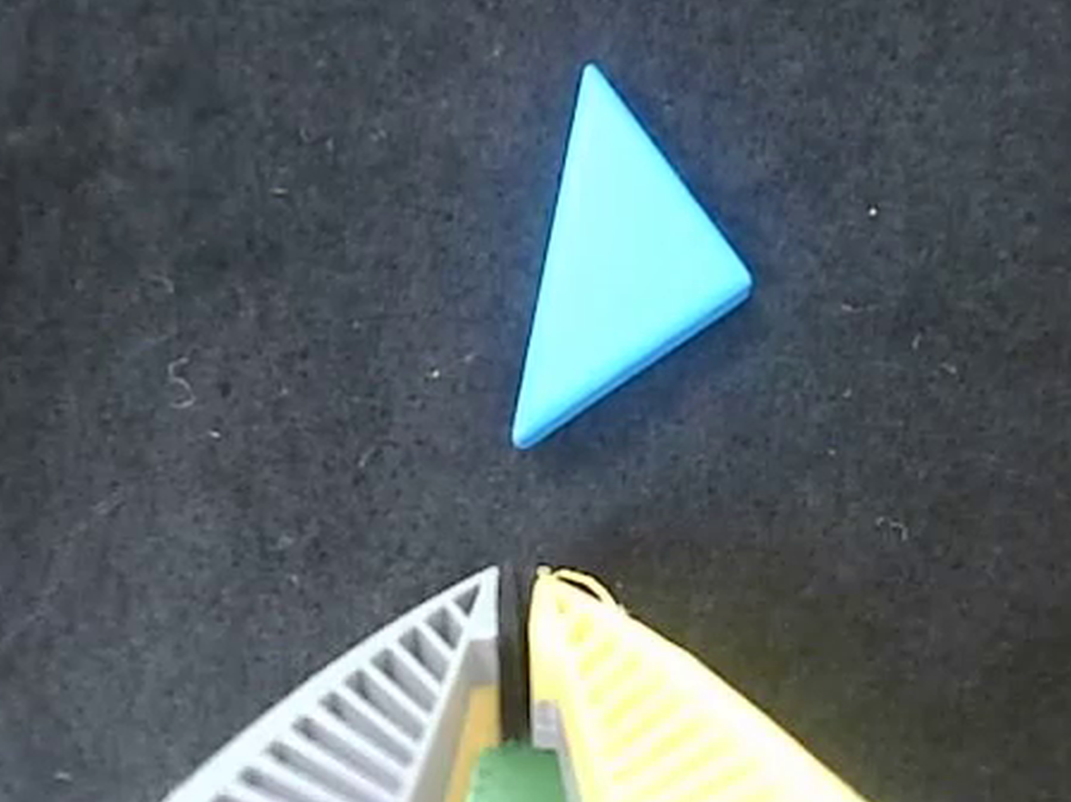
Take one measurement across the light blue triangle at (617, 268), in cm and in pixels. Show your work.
Real span ≈ 2.4 cm
Edges: (544, 254), (750, 294)
Span in the image = √((750 - 544)² + (294 - 254)²) = 210 px
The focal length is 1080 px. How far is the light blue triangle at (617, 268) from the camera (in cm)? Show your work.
Distance = focal length · real span / span in the image = 1080 · 2.4 / 210 = 12.3 cm
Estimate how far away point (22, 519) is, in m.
0.139
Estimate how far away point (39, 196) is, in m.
0.142
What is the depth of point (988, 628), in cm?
12.8
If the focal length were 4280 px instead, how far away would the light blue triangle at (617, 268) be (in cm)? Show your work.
Distance = focal length · real span / span in the image = 4280 · 2.4 / 210 = 48.9 cm
